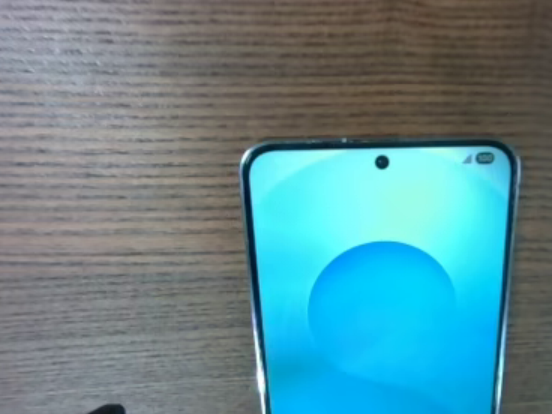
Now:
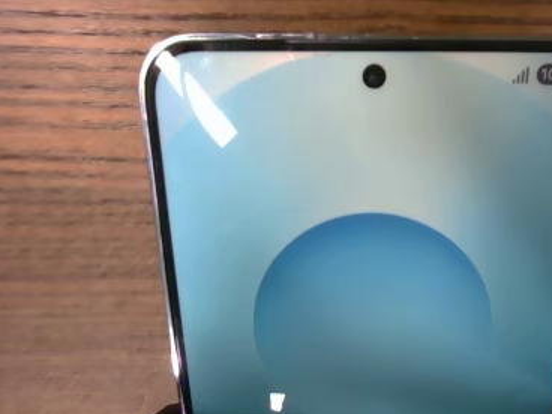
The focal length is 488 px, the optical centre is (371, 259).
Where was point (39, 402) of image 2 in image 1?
out of view
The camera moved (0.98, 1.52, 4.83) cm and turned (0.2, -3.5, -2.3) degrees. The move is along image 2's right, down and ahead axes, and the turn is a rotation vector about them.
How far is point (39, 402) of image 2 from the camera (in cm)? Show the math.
Same point in image 1: out of view, so can't triangulate
Depth by eye ≈ 10.4 cm
